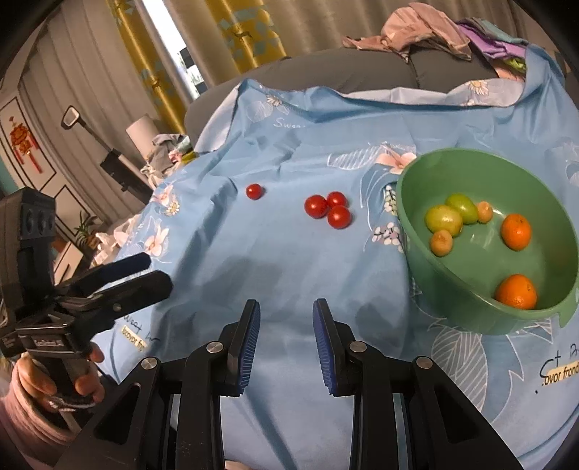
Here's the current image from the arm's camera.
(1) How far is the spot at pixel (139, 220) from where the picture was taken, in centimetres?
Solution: 51.4 cm
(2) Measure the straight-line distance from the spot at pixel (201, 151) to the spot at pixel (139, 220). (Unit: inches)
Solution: 12.9 in
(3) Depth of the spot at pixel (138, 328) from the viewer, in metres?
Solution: 0.269 m
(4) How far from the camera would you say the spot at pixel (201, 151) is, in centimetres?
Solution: 68.1 cm
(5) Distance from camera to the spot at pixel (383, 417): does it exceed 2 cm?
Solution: yes
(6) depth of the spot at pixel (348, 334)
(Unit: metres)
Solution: 0.089 m
